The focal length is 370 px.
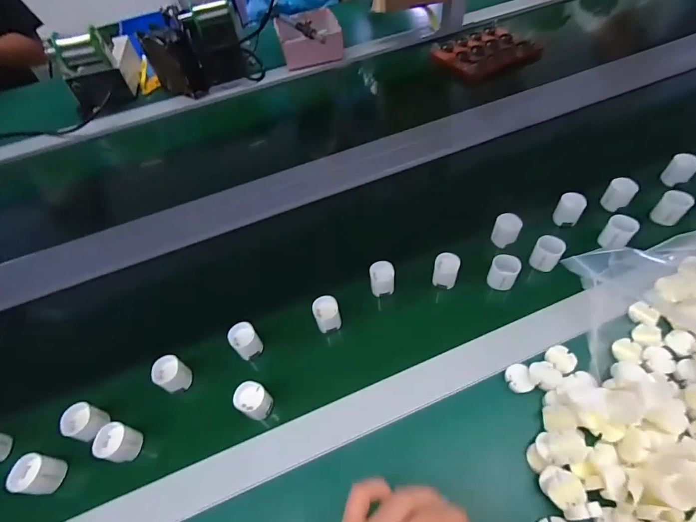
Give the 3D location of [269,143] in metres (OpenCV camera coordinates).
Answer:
(-0.250, -0.376, 1.169)

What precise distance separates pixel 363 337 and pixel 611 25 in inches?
64.05

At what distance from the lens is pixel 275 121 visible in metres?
1.146

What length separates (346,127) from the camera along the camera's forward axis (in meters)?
1.293

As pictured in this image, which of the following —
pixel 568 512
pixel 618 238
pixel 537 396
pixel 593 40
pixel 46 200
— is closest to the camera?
pixel 568 512

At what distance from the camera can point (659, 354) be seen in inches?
14.42

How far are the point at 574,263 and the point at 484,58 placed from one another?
56.1 cm

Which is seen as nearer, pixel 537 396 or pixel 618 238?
pixel 537 396

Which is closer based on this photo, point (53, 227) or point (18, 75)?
point (18, 75)

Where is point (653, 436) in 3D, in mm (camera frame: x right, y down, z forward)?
(256, 148, 307)

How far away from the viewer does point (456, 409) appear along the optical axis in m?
0.401

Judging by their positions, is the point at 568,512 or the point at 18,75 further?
the point at 18,75

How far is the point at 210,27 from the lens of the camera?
27.64 inches

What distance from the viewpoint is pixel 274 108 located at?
1.124 metres

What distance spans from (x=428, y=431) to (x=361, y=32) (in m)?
0.976

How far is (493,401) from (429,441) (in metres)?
0.084

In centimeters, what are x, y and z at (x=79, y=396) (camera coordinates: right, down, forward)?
(-31.9, 16.1, 43.4)

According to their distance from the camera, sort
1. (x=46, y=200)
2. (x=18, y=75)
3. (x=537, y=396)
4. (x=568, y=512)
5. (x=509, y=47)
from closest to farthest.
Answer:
(x=568, y=512) → (x=537, y=396) → (x=509, y=47) → (x=18, y=75) → (x=46, y=200)

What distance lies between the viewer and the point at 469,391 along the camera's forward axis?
15.65 inches

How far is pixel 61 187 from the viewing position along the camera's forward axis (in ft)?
3.821

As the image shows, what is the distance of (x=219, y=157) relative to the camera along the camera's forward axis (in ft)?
3.479

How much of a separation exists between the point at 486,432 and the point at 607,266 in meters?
0.211

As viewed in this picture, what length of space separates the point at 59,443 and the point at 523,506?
50.6cm
